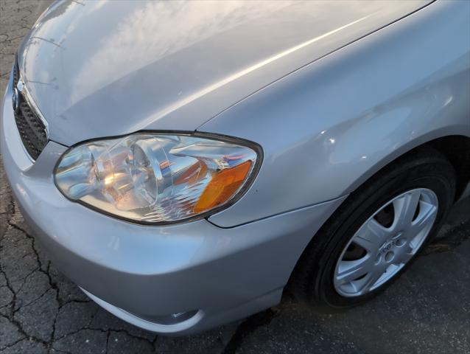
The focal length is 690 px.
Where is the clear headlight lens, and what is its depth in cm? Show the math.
Position in the image: (156, 175)
Edge pixels: (56, 178), (252, 172)
Size in pixels = √((252 - 56)² + (178 - 172)²) = 196 px
Physical size ≈ 47.8 cm
Depth = focal length × physical size / size in pixels = 690 × 47.8 / 196 = 168.3 cm
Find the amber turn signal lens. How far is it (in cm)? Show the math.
Position in the image: (222, 186)
Edge pixels: (194, 212), (250, 161)
Size in pixels = √((250 - 194)² + (212 - 161)²) = 76 px
Physical size ≈ 18.2 cm
Depth = focal length × physical size / size in pixels = 690 × 18.2 / 76 = 165.2 cm
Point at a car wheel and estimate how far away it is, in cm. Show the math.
Position in the image: (376, 232)
Edge pixels: (307, 300), (447, 161)
Size in pixels = √((447 - 307)² + (300 - 161)²) = 197 px
Physical size ≈ 55.7 cm
Depth = focal length × physical size / size in pixels = 690 × 55.7 / 197 = 195.1 cm
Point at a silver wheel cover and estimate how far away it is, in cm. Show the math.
Position in the image: (385, 243)
Edge pixels: (338, 293), (434, 192)
Size in pixels = √((434 - 338)² + (293 - 192)²) = 139 px
Physical size ≈ 40.5 cm
Depth = focal length × physical size / size in pixels = 690 × 40.5 / 139 = 201.0 cm
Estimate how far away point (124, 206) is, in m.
1.70
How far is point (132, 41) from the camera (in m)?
1.97
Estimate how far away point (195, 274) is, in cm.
166.2
